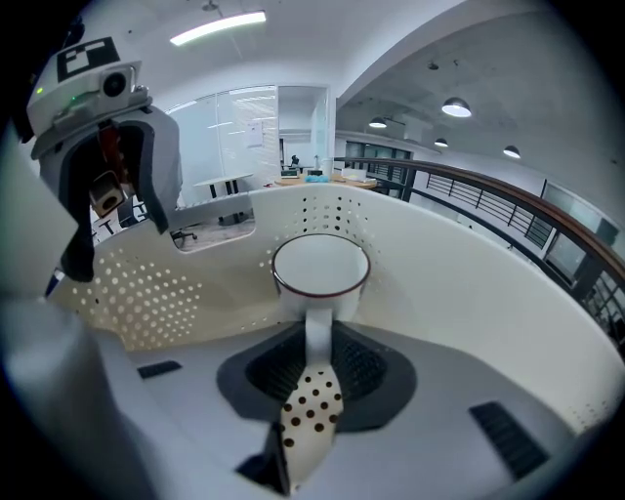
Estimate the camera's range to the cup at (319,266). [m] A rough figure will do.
0.12m.
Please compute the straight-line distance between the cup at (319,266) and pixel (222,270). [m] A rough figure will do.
0.08m.
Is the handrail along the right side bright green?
No, the handrail on the right is brown.
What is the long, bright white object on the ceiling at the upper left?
It is a ceiling light.
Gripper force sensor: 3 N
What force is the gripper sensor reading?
The gripper force sensor reads 3 N.
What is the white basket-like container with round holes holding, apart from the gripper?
A cup
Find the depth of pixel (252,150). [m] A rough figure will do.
2.25m.
